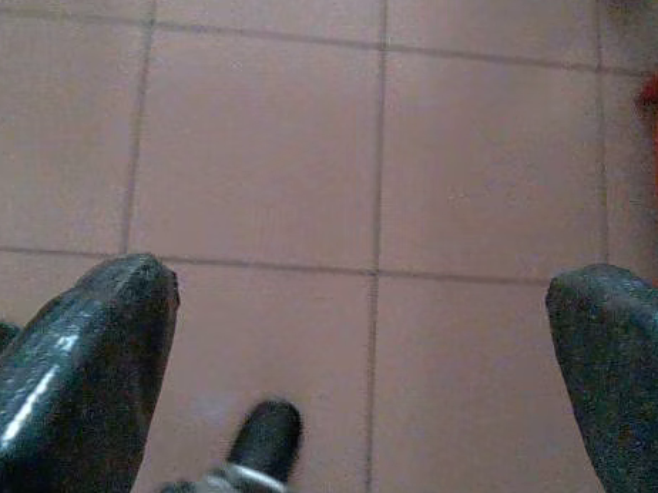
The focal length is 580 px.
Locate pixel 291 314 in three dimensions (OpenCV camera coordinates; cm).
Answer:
(-4.4, 7.9, 67.6)

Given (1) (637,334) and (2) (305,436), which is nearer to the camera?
(1) (637,334)

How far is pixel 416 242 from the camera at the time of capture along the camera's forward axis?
2.317 feet

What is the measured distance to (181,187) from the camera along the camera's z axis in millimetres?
694

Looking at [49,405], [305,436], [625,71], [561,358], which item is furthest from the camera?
[625,71]

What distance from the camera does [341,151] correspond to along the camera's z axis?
2.367ft

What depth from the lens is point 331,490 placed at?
64.2cm

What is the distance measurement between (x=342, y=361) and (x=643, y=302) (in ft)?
1.997

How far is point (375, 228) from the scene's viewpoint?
0.705 meters

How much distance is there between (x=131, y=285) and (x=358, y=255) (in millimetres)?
616

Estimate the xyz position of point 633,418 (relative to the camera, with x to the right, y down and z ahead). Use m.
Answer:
(0.039, 0.022, 0.073)

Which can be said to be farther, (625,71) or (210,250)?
(625,71)

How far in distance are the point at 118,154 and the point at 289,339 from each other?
0.300 metres

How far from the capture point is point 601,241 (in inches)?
28.74

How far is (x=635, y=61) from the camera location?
0.819 meters

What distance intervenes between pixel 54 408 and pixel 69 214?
2.223 ft

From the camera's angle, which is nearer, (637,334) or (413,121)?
(637,334)

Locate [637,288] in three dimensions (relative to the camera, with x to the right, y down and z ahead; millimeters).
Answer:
(43, 6, 80)

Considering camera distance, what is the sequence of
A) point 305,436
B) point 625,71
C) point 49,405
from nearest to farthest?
1. point 49,405
2. point 305,436
3. point 625,71

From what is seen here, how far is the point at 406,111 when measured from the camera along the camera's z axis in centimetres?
74.3

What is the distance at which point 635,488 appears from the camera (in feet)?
0.238

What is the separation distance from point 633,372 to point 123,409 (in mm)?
66

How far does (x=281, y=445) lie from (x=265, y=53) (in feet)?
1.549
